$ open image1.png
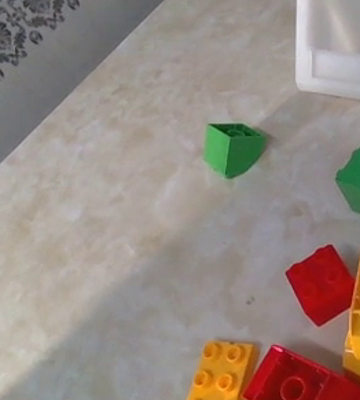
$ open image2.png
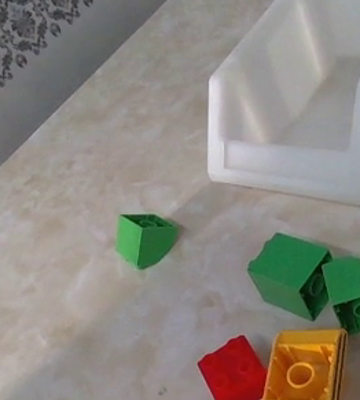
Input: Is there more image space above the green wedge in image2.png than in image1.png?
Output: Yes
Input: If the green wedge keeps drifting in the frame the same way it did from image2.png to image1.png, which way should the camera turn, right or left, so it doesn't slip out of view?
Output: Right
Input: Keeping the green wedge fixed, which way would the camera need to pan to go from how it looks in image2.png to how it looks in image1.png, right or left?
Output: Left
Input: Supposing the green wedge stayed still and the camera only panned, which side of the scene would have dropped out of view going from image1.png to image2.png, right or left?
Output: Left
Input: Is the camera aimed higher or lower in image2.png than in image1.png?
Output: Higher
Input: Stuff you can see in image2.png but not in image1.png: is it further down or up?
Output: Up
